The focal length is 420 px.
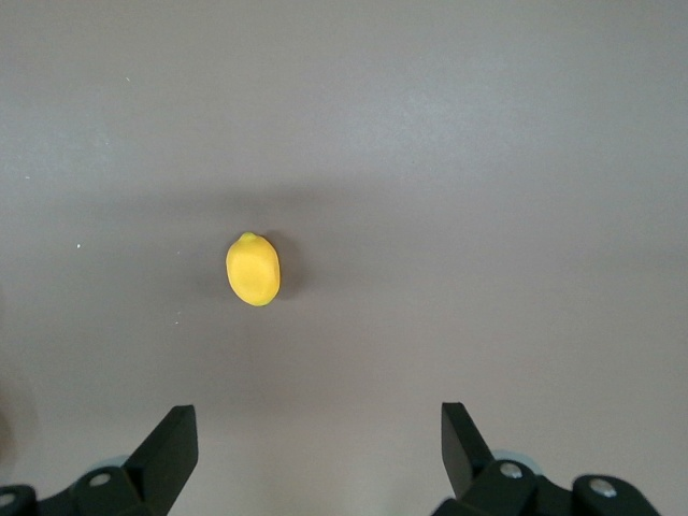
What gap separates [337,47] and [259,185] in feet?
0.598

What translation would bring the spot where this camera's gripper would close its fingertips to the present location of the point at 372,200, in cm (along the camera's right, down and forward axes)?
(4.2, -13.2, 34.7)

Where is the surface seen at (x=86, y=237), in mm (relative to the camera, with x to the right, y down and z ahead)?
(-336, -29, 532)

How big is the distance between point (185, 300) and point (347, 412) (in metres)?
0.270

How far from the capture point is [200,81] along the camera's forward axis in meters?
0.483

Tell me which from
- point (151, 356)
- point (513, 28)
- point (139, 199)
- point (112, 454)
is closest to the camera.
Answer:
point (513, 28)

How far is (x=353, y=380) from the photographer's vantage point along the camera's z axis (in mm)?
571

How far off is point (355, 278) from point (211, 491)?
15.73 inches

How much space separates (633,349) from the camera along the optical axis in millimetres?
548

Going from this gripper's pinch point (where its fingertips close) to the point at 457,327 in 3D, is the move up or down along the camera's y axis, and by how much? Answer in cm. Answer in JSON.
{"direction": "down", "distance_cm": 2.9}

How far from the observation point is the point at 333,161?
1.642 feet

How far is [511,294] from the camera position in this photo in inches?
21.03

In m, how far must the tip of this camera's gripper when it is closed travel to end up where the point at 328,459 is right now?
0.496

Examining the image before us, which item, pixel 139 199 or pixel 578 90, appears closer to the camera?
pixel 578 90

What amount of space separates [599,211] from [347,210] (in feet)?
1.010

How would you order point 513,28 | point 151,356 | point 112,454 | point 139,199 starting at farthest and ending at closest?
point 112,454, point 151,356, point 139,199, point 513,28

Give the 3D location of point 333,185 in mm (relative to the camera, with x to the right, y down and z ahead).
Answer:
(-16, -90, 508)

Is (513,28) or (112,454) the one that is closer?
(513,28)

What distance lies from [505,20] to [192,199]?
1.372 feet

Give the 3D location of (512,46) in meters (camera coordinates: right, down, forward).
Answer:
(0.186, -0.239, 0.463)

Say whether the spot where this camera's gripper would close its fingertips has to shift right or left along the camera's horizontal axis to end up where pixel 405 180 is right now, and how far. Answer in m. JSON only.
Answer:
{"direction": "right", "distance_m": 0.082}

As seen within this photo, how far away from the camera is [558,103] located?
1.563ft

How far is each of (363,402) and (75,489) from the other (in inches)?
20.03

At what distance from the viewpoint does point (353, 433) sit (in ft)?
1.938

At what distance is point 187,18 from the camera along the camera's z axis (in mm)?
467

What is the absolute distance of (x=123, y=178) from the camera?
51.3 centimetres

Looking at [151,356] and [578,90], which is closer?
[578,90]
